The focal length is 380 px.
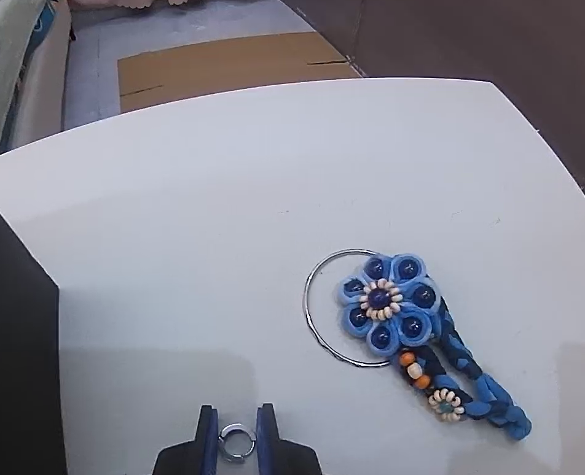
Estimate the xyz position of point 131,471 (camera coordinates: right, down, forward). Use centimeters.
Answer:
(-5.3, 7.8, 10.1)

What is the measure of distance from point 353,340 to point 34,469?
120mm

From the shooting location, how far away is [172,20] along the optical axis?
1241 mm

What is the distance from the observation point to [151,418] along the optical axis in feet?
0.371

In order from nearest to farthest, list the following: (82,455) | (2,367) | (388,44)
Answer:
(2,367), (82,455), (388,44)

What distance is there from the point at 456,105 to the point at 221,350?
22.9 cm

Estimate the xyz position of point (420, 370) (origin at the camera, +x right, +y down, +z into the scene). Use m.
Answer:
(0.048, 0.046, 0.126)

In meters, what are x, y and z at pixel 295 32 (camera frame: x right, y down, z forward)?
(0.038, -0.739, 1.212)

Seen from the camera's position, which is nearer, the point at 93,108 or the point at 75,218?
the point at 75,218

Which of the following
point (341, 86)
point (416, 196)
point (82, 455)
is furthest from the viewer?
point (341, 86)

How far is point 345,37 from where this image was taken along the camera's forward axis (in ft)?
3.538

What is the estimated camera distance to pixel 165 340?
0.130 meters

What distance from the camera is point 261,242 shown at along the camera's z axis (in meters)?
0.159

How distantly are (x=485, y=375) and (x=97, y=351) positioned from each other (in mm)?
153

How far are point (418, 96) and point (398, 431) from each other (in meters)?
0.211

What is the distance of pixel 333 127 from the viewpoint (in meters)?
0.207

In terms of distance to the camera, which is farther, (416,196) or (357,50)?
(357,50)

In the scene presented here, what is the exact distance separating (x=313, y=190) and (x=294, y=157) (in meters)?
0.023

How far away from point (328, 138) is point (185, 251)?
0.100 metres

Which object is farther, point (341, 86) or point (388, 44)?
point (388, 44)

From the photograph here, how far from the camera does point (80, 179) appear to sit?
17.1 cm

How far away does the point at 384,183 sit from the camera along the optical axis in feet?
0.614

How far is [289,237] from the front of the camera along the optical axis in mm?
162
